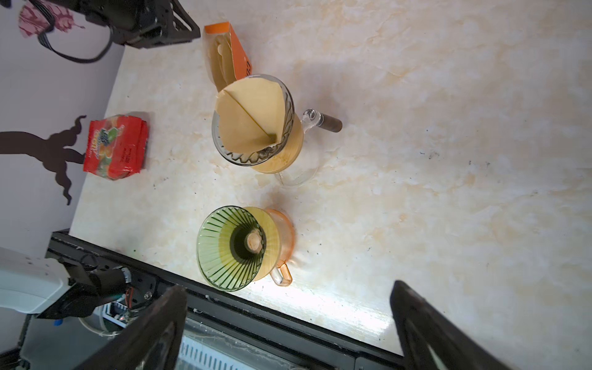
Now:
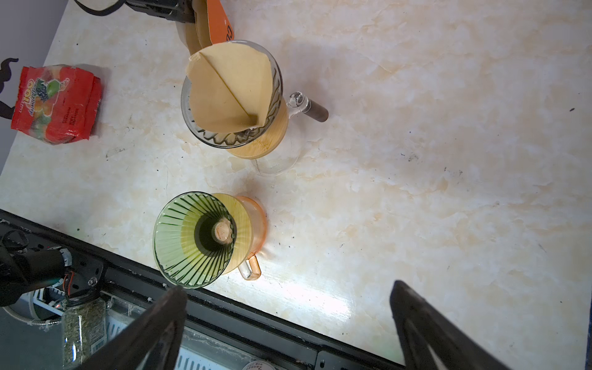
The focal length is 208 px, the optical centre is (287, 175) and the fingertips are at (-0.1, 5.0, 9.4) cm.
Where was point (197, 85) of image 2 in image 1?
[224, 117]
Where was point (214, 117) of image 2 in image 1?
[238, 140]
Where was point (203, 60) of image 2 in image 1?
[227, 95]
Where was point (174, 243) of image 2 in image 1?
[214, 253]
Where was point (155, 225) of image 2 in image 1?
[197, 239]
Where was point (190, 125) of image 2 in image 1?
[220, 149]
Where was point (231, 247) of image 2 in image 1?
[262, 254]
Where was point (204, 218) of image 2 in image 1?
[237, 230]
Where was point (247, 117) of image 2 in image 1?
[267, 136]
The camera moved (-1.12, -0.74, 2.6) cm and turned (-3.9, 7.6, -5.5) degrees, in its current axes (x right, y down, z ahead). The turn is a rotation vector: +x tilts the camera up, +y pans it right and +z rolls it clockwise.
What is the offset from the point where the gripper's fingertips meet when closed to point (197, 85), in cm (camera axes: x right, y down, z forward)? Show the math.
Match in image 1: (224, 117)
Lens distortion: small
Corrected for the turn = (224, 117) rotated by (3.9, -7.6, 5.5) degrees = (198, 90)
Parallax in y = 90 - 85 = 5 px, too small to triangulate
Estimated depth ~ 21.3 cm
Right of the camera ~ -9.2 cm
Down from the camera ~ -8.6 cm
From the fingertips = (right, down, depth) - fingertips = (-9.2, -8.6, 21.3) - (-0.1, 5.0, 9.4) = (-9.1, -13.6, 11.9) cm
Between the fingers? no
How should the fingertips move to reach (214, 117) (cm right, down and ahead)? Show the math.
Match in image 1: (238, 140)
Lens distortion: small
Corrected for the turn = (238, 140) rotated by (3.9, -7.6, 5.5) degrees = (211, 117)
Parallax in x = 211 - 214 = -3 px, too small to triangulate
Estimated depth ~ 22.7 cm
Right of the camera ~ -8.0 cm
Down from the camera ~ -6.0 cm
From the fingertips = (right, down, depth) - fingertips = (-8.0, -6.0, 22.7) - (-0.1, 5.0, 9.4) = (-7.9, -11.0, 13.3) cm
Between the fingers? no
